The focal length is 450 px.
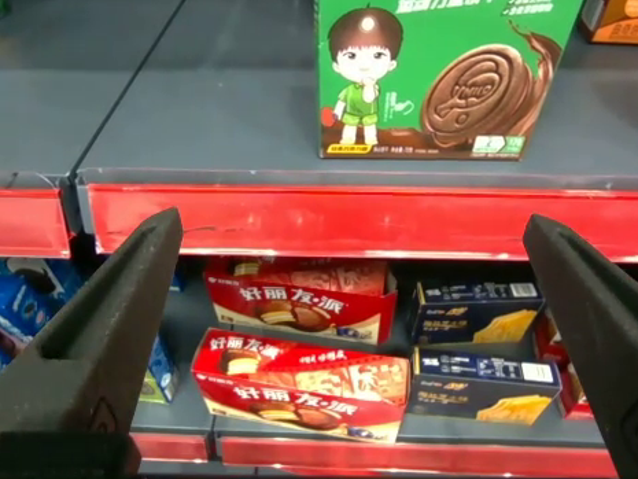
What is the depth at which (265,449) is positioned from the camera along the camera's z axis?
1.765 feet

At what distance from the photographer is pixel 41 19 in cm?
40.2

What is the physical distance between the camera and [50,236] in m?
0.271

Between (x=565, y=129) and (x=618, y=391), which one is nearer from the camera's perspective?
(x=618, y=391)

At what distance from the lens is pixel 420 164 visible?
0.242 meters

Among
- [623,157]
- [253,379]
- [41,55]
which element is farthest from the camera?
[253,379]

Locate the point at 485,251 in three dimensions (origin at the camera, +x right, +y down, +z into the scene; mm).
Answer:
(96, 7, 258)

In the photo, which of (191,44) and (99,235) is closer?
(99,235)

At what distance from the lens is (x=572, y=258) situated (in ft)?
0.326

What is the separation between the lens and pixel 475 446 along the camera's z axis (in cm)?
51.1

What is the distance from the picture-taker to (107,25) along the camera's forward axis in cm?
39.1

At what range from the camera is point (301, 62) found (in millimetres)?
336

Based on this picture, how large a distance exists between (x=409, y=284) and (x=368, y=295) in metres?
0.085

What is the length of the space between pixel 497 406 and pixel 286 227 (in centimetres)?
37.9

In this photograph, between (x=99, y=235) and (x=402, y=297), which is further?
(x=402, y=297)

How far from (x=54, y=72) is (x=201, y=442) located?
433 millimetres

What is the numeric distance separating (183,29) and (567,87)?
0.305 meters

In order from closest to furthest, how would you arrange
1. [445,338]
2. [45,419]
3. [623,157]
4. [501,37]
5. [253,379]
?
[45,419] → [501,37] → [623,157] → [253,379] → [445,338]

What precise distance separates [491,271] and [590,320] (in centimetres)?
51.8

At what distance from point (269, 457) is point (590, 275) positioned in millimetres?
532

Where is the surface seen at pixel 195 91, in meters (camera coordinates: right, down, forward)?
(-0.086, -0.104, 0.313)

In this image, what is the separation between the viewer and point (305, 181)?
250 mm

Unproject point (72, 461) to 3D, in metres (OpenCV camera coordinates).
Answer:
(-0.032, 0.029, 0.058)
